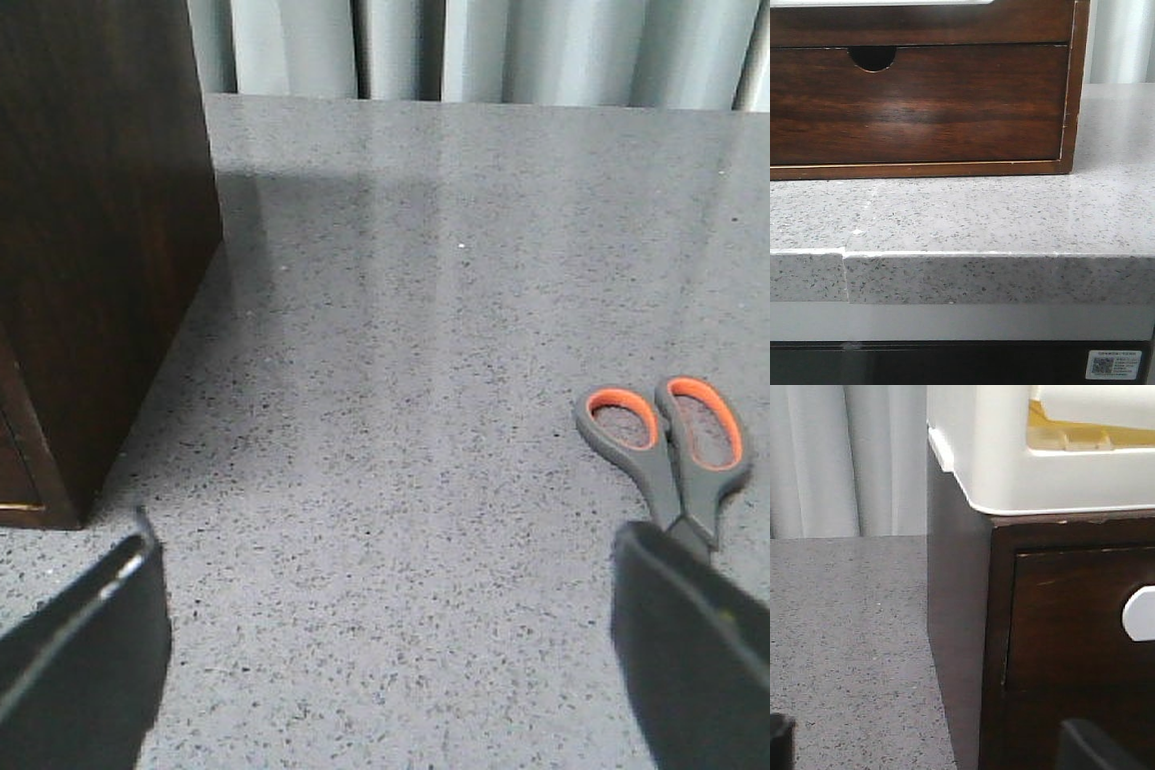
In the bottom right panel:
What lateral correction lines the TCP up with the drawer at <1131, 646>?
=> 10.6cm right
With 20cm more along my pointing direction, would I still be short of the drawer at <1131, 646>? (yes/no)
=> no
